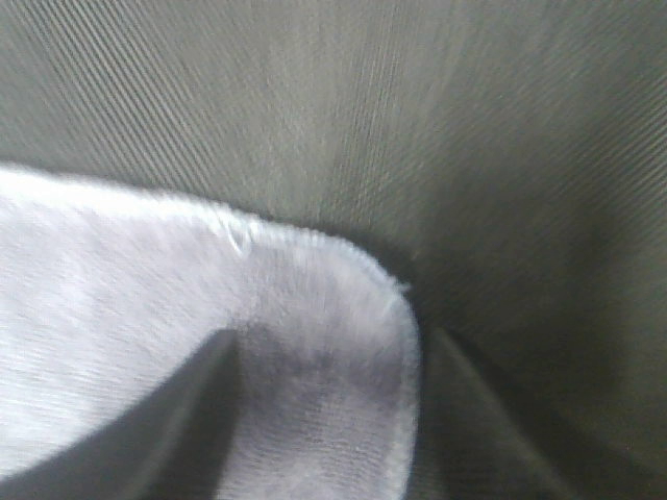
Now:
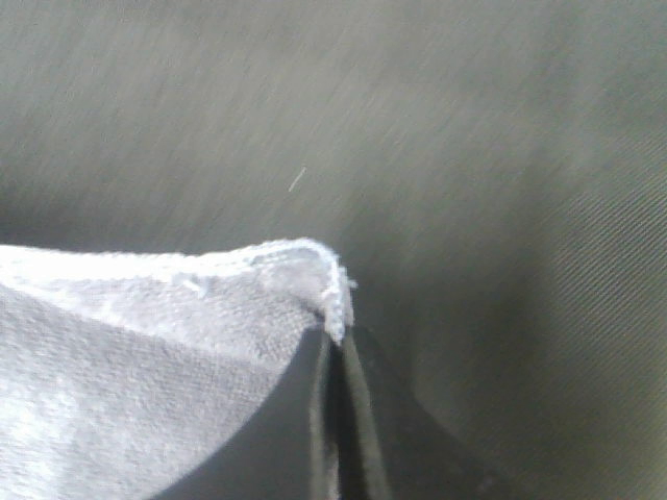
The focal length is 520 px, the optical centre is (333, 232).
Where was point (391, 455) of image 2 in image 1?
on the gripper
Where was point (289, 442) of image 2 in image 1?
on the gripper
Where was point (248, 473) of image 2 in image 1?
on the gripper
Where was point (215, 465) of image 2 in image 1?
on the gripper
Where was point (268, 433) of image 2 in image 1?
on the gripper
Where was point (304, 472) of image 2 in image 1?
on the gripper
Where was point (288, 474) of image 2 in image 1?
on the gripper
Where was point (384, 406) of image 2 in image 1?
on the gripper
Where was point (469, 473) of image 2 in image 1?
on the gripper
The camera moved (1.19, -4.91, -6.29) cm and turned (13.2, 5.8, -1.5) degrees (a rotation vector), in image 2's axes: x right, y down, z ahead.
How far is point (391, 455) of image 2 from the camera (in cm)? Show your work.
Match in image 1: it moves with the camera, so can't triangulate
Depth by eye ≈ 7.0 cm
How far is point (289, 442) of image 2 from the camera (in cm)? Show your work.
Match in image 1: it moves with the camera, so can't triangulate
Depth by eye ≈ 7.3 cm
